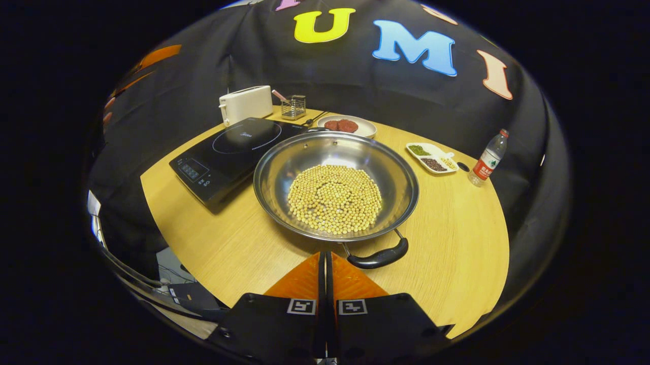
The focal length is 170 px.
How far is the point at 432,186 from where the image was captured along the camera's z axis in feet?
1.157

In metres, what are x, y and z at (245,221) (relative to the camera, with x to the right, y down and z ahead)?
(-0.139, 0.069, 0.248)

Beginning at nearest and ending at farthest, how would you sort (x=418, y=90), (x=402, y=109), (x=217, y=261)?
(x=217, y=261), (x=418, y=90), (x=402, y=109)

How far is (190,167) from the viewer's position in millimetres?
271

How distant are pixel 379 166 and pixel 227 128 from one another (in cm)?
46.6

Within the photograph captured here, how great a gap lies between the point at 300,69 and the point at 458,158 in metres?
0.858

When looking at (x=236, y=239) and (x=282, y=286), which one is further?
(x=236, y=239)

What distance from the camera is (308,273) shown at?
0.352 feet

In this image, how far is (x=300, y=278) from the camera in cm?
9.9

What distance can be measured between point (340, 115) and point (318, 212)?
19.48 inches

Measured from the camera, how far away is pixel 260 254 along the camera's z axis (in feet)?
0.682

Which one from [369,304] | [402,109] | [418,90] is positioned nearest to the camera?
[369,304]

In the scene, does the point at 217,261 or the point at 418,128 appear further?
the point at 418,128

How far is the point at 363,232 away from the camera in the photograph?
0.238 m

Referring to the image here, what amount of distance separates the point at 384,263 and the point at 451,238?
19.3cm

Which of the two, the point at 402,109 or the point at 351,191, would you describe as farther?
the point at 402,109

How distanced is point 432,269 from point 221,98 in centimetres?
81.2

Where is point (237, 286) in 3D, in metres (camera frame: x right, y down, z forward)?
(-0.125, 0.160, 0.162)

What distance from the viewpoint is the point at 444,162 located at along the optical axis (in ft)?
1.390

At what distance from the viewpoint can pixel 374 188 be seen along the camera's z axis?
0.307 metres

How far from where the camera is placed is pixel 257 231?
0.238 m

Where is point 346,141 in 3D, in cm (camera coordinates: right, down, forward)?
(4.5, -11.4, 34.7)

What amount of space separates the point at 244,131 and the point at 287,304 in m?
0.470
